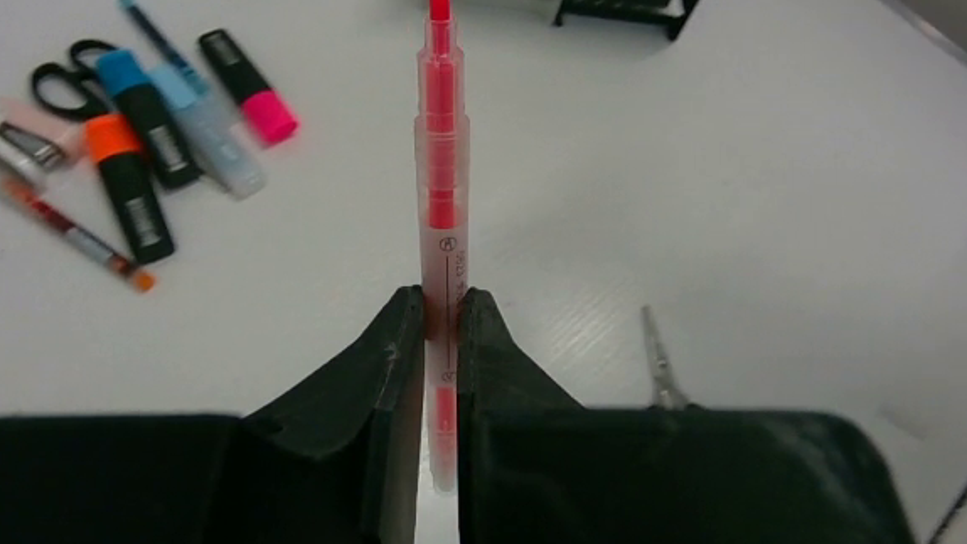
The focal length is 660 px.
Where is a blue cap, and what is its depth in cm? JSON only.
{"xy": [120, 71], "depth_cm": 42.5}
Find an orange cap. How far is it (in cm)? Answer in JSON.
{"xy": [110, 137], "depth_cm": 40.9}
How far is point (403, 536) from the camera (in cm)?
10.0
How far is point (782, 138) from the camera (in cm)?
52.1
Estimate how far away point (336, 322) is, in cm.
39.0
